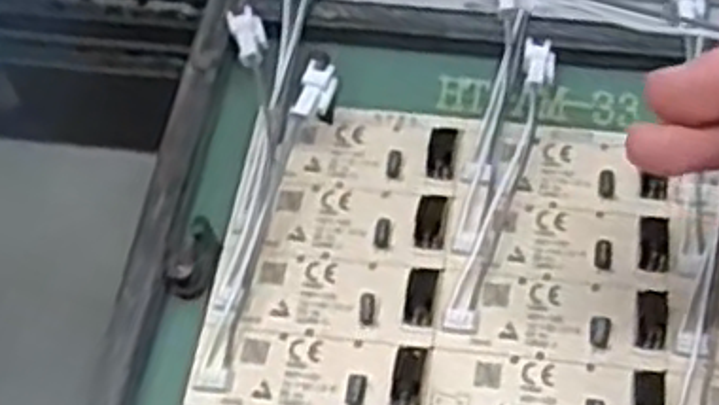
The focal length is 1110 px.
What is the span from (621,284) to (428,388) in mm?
63

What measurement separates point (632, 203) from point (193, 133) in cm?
13.6

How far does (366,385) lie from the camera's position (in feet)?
1.022

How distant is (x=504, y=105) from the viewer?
346mm

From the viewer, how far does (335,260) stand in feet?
1.087

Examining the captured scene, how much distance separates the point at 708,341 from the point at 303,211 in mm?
125

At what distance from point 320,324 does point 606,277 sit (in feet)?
0.274

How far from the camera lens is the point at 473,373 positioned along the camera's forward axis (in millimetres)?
310

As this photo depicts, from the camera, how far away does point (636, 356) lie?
30.6 centimetres

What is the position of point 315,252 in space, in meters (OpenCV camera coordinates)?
(-0.013, 0.015, 0.334)

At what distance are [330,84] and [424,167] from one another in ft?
0.126

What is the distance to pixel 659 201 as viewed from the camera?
1.078 feet

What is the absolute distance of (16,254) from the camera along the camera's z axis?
55.3 centimetres

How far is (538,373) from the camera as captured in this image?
0.309m

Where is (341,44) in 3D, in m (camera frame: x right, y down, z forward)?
(-0.006, -0.051, 0.361)

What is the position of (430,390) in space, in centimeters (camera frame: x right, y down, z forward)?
(2.0, 5.2, 30.8)

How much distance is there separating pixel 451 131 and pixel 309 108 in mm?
45

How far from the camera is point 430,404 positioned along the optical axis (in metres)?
0.307
